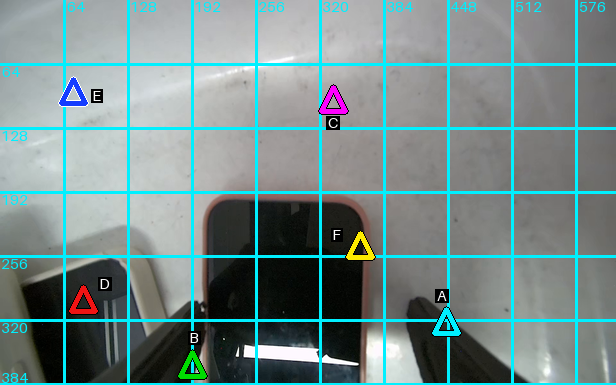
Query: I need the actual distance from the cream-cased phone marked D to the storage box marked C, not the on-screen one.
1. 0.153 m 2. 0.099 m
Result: 1.
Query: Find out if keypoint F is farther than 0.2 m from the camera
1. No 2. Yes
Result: 1.
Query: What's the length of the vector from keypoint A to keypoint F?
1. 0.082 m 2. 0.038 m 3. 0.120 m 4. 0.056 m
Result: 2.
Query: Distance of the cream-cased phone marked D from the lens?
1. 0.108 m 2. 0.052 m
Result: 1.
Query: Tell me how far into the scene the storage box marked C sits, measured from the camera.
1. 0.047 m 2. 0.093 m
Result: 2.
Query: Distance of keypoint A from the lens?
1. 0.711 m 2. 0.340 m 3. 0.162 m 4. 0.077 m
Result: 4.
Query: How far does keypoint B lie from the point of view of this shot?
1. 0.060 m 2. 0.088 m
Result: 2.
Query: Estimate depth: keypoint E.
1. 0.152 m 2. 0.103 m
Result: 2.
